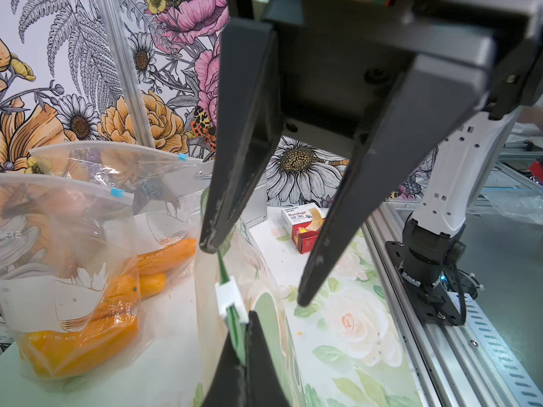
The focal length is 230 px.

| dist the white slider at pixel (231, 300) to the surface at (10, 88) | 590 millimeters |
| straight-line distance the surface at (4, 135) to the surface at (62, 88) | 167 millimeters |
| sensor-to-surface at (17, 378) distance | 345 millimeters |
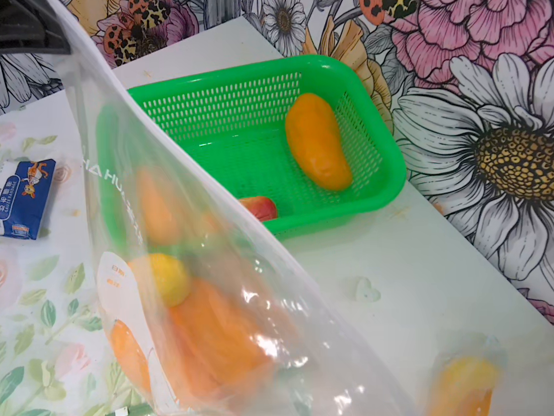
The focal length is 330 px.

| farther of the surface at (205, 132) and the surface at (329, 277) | the surface at (205, 132) |
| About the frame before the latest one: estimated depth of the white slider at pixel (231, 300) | 92 millimeters |
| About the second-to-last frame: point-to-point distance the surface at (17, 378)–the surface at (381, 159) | 603 millimeters |
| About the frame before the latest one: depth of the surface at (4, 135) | 361 millimeters |
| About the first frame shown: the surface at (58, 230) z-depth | 284 millimeters |
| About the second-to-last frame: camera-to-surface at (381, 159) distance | 79 millimeters |
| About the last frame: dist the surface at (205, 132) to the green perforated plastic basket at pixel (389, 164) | 284 millimeters |
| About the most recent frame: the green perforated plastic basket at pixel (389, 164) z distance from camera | 448 millimeters |
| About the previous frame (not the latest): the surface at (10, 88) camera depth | 366 millimeters |
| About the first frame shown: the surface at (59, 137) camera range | 461 millimeters |
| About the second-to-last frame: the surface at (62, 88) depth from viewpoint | 465 millimeters |
